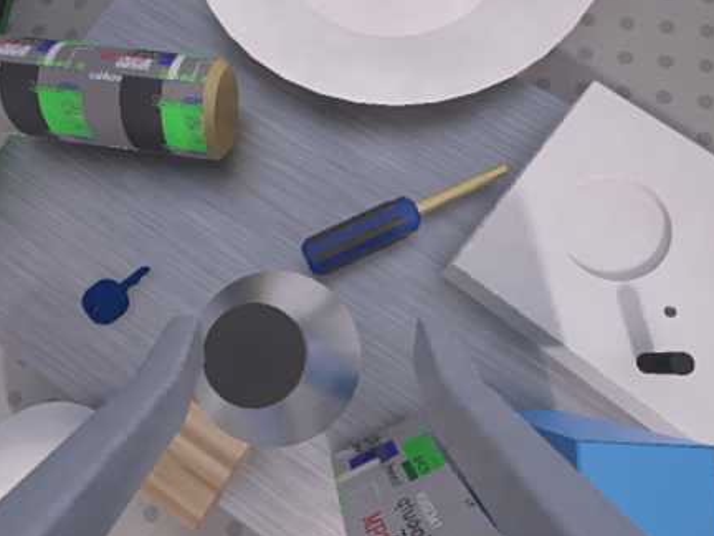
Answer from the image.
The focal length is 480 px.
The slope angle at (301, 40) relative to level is 17 degrees.
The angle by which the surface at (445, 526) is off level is 74 degrees.
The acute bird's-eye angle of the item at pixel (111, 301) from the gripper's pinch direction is 39 degrees.
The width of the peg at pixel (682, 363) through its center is 1.0 cm.
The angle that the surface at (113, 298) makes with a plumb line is 90 degrees.
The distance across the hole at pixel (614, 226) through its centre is 5.4 cm.
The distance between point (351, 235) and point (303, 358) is 12.8 cm.
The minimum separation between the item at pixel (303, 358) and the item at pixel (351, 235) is 1.4 cm.
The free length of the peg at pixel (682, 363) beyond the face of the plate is 2.4 cm.
